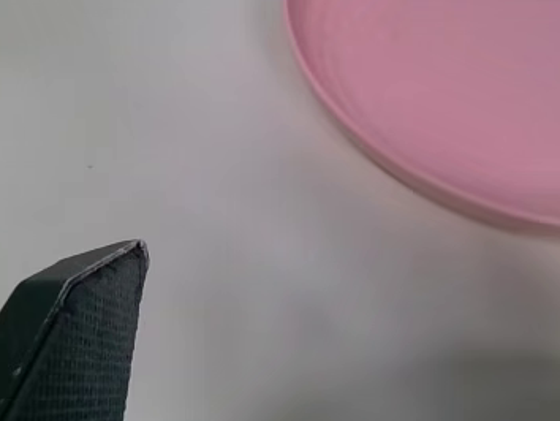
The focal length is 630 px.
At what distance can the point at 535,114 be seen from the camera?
0.756ft

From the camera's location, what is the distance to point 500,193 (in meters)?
0.205

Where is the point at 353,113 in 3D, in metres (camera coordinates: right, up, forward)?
(0.026, 0.035, 0.223)

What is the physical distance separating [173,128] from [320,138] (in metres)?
0.052

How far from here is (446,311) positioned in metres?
0.184

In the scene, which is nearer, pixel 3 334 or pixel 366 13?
pixel 3 334

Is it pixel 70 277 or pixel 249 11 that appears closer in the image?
pixel 70 277

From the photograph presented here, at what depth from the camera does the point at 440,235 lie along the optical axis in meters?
0.200

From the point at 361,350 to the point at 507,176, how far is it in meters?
0.083

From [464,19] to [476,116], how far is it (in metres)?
0.056

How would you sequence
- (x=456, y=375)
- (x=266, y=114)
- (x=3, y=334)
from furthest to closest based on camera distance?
(x=266, y=114), (x=456, y=375), (x=3, y=334)

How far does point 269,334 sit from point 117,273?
0.301 feet

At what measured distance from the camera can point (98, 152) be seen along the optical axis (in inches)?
8.39

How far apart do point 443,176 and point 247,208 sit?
67 mm

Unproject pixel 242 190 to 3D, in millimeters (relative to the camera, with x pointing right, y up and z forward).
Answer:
(-12, 6, 207)

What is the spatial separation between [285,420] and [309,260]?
0.165 feet

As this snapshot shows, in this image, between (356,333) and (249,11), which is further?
(249,11)

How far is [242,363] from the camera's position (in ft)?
0.557

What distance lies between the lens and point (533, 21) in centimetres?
26.3

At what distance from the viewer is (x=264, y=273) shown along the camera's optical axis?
18.8 centimetres

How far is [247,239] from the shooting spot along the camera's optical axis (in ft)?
0.641

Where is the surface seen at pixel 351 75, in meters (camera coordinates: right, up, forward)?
(0.027, 0.051, 0.235)

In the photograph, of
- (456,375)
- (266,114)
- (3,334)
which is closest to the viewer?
(3,334)
